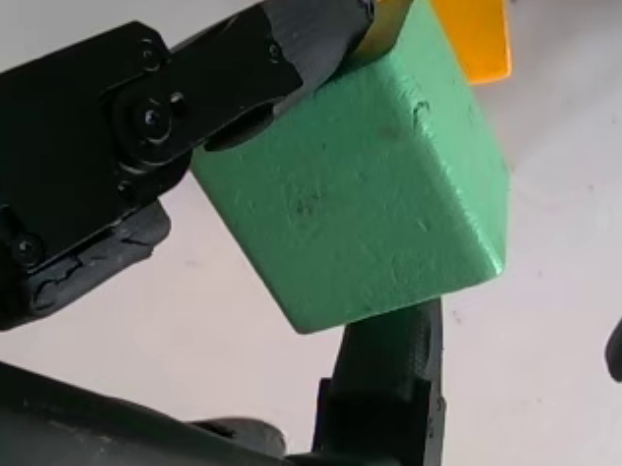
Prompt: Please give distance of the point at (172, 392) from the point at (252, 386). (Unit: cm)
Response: Straight line: 4.9 centimetres.

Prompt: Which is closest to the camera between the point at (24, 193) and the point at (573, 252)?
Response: The point at (24, 193), I think.

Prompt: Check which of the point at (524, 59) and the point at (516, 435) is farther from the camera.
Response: It would be the point at (516, 435).

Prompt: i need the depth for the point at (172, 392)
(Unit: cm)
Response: 44.3 centimetres from the camera.

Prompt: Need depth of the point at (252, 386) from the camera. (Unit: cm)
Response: Around 43.3 centimetres.

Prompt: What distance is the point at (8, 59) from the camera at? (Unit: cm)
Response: About 31.7 centimetres from the camera.

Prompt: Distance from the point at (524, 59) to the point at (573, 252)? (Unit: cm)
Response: About 9.9 centimetres apart.

